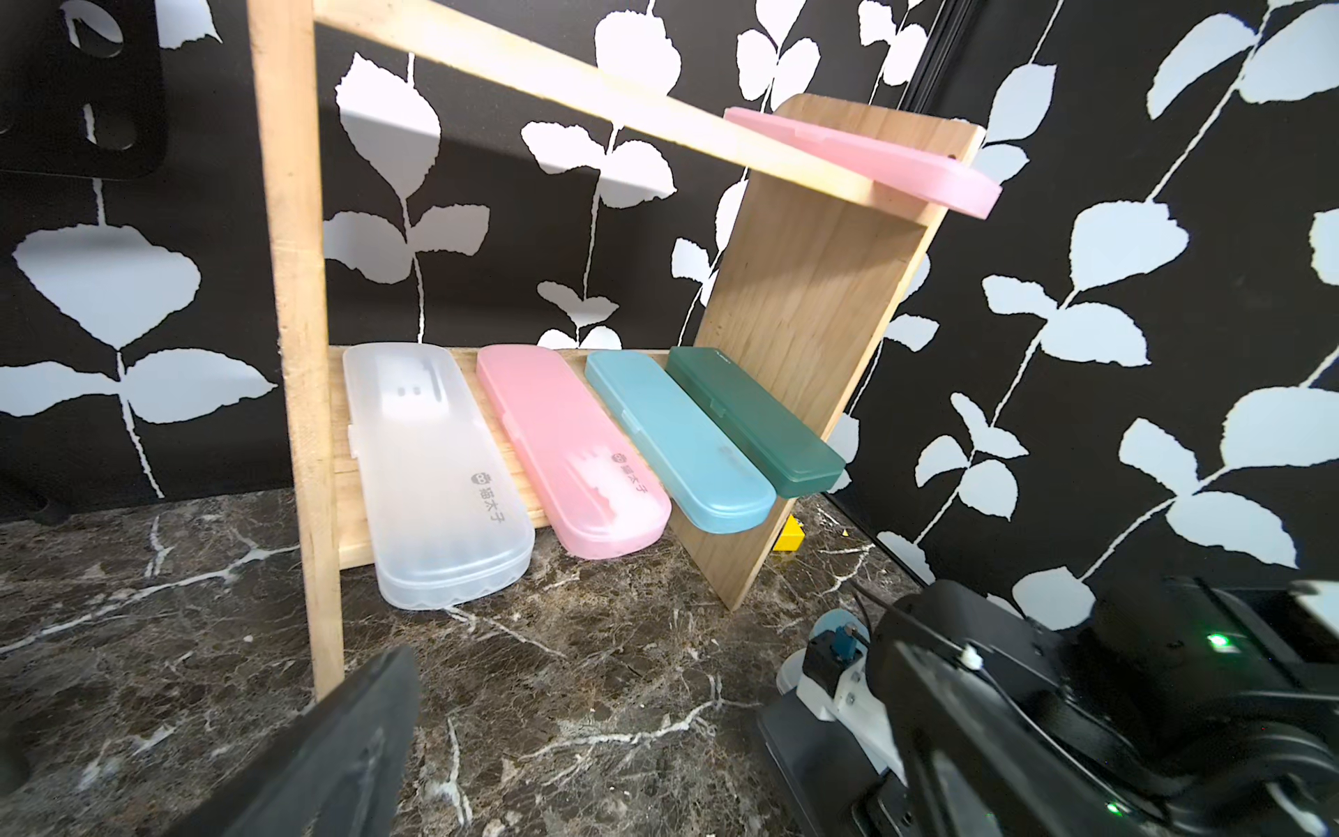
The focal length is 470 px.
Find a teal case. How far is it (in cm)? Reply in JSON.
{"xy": [778, 443], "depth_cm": 38.8}
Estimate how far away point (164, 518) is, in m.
0.437
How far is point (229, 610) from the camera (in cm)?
39.1
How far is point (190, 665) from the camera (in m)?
0.352
